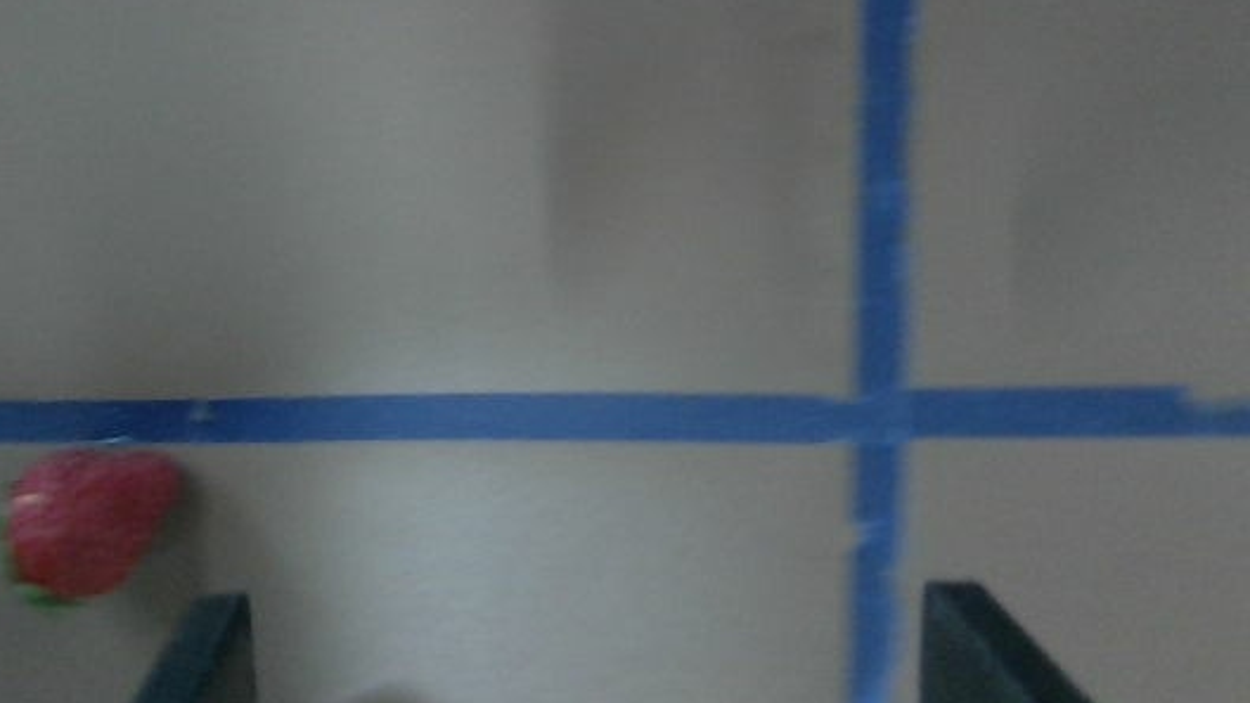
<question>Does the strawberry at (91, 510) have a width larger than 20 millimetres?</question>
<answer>Yes.</answer>
